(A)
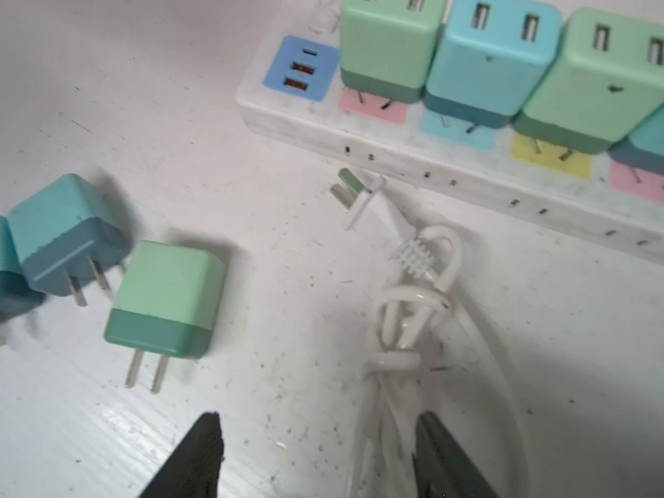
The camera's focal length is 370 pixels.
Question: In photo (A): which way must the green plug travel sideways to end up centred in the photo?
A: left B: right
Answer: B

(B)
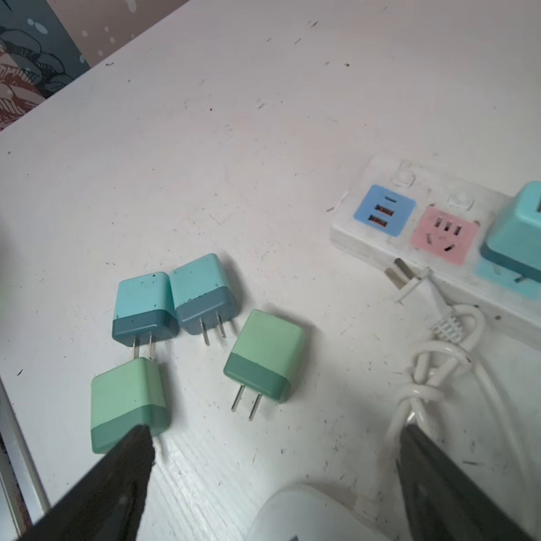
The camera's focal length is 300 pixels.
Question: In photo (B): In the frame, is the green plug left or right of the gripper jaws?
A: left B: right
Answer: A

